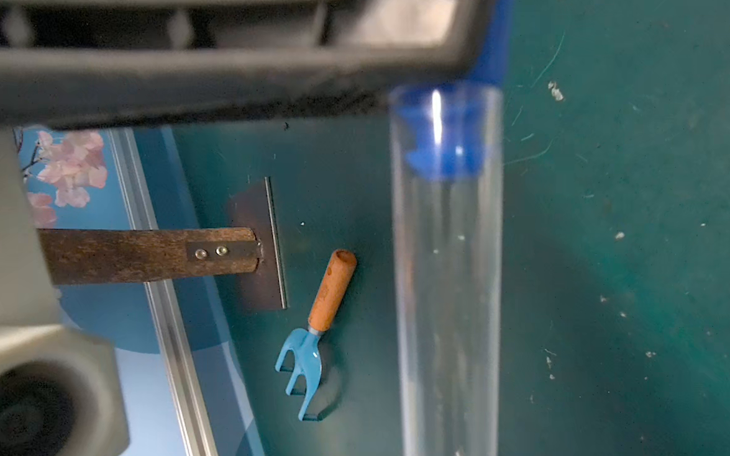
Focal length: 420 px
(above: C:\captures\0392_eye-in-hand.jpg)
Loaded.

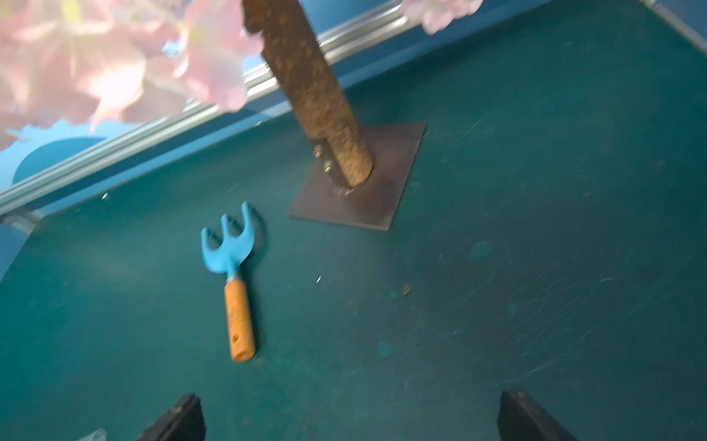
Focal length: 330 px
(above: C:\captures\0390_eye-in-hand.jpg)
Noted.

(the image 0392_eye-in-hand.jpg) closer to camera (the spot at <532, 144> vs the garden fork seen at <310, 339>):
the spot at <532, 144>
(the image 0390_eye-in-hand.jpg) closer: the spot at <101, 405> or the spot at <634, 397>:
the spot at <634, 397>
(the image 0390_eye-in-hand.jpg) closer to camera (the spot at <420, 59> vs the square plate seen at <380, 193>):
the square plate seen at <380, 193>
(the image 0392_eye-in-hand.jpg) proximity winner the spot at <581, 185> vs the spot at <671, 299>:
the spot at <671, 299>
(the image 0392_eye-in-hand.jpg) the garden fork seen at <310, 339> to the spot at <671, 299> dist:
12.4 in
